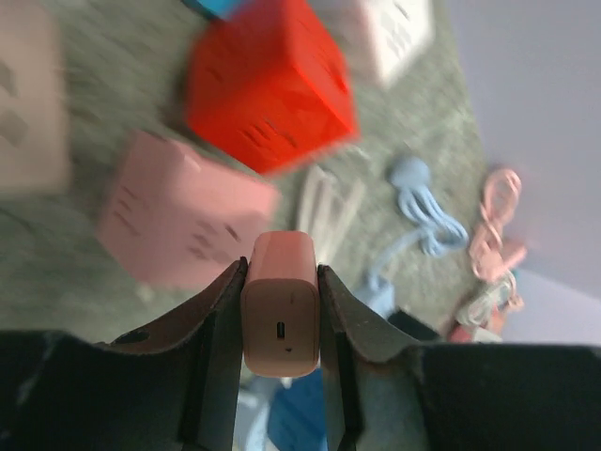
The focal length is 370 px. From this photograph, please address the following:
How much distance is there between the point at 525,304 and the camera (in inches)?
37.06

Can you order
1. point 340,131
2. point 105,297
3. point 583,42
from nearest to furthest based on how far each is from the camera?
point 340,131 < point 105,297 < point 583,42

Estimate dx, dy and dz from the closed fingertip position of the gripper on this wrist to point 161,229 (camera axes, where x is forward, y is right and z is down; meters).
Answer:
(-0.001, -0.050, -0.017)

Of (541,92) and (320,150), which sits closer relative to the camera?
(320,150)

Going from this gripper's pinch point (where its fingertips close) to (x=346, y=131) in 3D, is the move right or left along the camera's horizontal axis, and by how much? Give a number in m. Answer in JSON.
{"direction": "right", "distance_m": 0.029}

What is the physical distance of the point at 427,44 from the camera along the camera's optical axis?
1.103 feet

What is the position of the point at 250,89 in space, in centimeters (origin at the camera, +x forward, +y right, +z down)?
(15.5, -2.1, -5.8)

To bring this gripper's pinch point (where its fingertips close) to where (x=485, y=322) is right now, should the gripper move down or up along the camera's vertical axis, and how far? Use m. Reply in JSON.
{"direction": "down", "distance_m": 0.170}

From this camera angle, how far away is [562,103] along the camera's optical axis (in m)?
0.376

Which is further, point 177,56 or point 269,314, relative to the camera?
point 177,56

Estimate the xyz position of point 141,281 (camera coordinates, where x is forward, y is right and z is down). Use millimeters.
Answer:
(152, -65, 22)

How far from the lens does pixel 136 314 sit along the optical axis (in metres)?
0.225

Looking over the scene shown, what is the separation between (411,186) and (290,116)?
0.230 m

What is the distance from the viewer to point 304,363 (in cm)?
3.2

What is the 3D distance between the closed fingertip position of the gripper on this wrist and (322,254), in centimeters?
18.6

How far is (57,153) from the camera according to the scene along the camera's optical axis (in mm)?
121

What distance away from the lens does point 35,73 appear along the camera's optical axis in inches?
4.38

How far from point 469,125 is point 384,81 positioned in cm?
29.2

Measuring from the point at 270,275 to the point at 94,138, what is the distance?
4.72 inches

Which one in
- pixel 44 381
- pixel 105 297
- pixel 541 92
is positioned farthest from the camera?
pixel 541 92

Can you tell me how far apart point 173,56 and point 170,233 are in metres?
0.095

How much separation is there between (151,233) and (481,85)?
16.01 inches

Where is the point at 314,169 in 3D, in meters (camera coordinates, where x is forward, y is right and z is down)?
(0.289, 0.012, -0.046)

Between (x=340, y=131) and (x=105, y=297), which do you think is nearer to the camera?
(x=340, y=131)

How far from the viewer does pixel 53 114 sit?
0.383ft

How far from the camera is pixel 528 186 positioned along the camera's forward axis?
56.5 centimetres

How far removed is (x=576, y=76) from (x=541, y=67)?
30 mm
